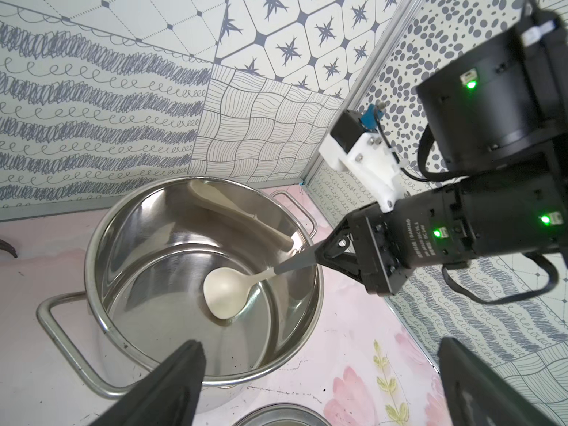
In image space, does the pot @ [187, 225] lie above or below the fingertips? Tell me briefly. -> In the 2D image, the pot @ [187, 225] is above the fingertips.
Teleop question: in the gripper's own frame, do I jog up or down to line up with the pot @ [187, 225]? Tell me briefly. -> The gripper should go down.
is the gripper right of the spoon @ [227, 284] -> yes
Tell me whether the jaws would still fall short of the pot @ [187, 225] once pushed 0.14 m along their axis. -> yes
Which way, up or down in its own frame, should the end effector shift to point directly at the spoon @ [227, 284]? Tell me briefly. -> Shift down.
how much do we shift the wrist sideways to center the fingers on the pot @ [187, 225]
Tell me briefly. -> Probably 0.222 m to the left.
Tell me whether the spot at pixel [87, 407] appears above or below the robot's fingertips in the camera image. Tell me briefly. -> The spot at pixel [87, 407] appears below the robot's fingertips in the camera image.
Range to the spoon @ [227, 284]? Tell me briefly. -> Its depth is about 0.444 m.
